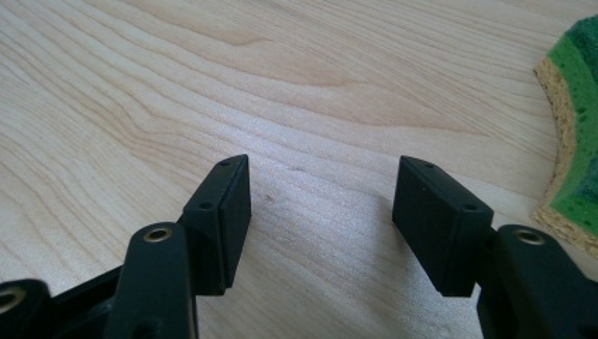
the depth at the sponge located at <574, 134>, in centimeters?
11.4 cm from the camera.
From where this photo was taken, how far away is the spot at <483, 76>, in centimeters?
The depth is 14.1 cm.
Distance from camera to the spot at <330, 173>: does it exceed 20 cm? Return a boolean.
False
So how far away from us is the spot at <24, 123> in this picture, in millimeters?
It's roughly 127 mm from the lens.
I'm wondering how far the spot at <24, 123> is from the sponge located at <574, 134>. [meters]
Around 0.218 m.
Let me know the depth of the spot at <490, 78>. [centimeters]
I'd estimate 14.1 cm.
